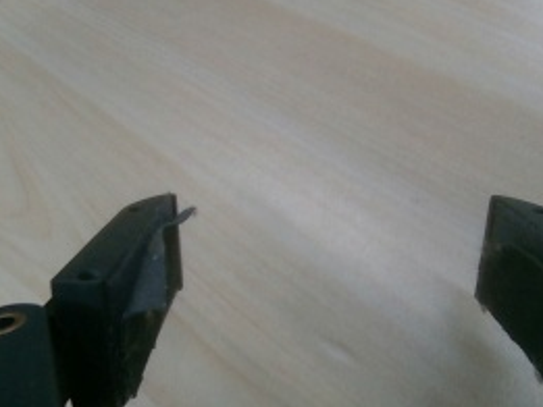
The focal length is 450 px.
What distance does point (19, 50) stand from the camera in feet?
0.70

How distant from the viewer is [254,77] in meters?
0.18

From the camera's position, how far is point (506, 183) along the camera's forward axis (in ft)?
0.45

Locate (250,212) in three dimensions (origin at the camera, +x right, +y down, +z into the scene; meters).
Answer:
(-0.007, 0.003, 0.150)

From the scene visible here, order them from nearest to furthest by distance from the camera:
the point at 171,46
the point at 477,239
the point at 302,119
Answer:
the point at 477,239 → the point at 302,119 → the point at 171,46

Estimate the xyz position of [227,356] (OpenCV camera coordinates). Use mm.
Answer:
(-12, 44, 132)

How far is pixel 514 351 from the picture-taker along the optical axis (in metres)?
0.12

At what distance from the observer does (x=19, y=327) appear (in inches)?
2.54

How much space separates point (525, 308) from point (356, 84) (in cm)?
10.7

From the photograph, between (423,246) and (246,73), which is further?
(246,73)

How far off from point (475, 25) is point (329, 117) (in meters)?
0.07

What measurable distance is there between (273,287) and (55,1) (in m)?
0.19

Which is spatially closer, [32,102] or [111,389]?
[111,389]

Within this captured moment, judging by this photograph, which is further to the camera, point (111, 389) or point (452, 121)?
point (452, 121)

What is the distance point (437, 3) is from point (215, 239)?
126 mm

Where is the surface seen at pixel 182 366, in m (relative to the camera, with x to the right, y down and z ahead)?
(-0.026, 0.047, 0.133)

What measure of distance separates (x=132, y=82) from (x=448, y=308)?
14.8cm

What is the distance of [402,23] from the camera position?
0.17m

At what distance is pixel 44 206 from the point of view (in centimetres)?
16.9

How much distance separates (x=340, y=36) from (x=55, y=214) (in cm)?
12.7

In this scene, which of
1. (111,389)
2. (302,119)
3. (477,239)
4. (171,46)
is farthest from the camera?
(171,46)

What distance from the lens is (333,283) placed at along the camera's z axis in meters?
0.13

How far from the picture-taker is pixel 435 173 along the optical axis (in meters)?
0.14
